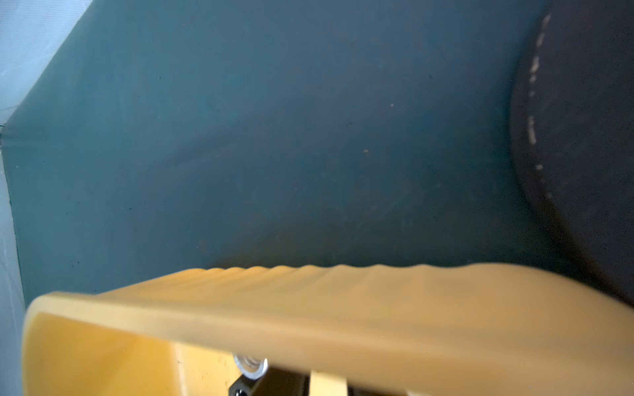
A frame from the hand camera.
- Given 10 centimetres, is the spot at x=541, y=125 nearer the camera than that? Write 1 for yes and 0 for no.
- 1
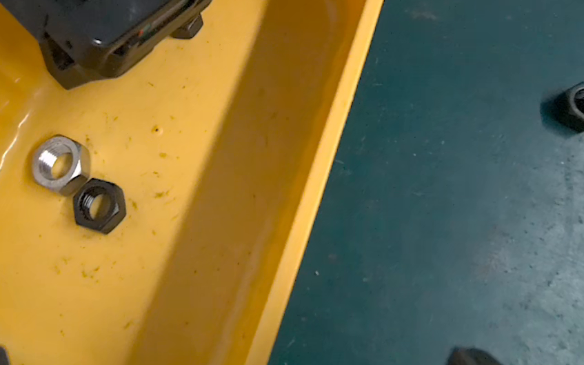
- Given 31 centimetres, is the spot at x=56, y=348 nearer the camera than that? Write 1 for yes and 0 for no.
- 1
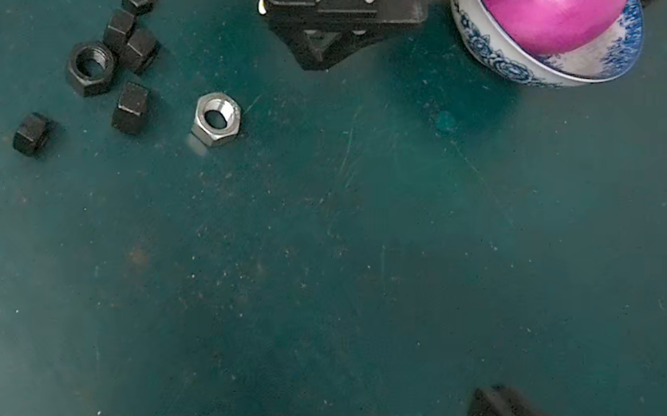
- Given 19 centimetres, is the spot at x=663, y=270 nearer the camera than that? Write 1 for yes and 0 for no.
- 0
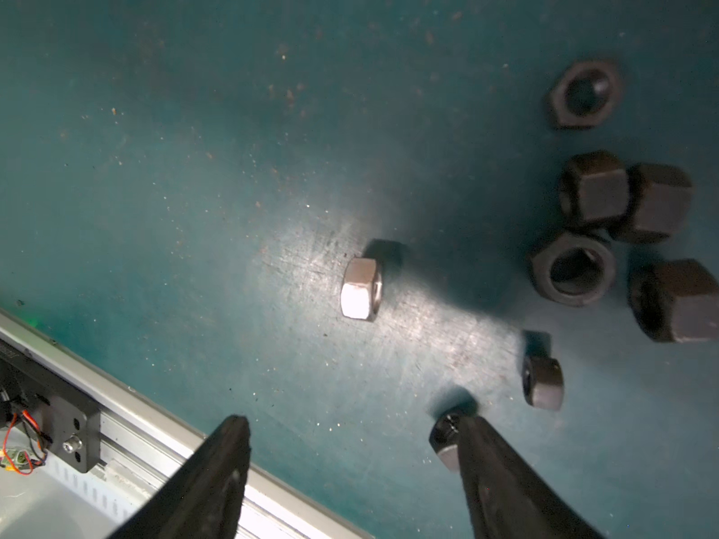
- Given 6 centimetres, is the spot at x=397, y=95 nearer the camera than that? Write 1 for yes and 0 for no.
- 0
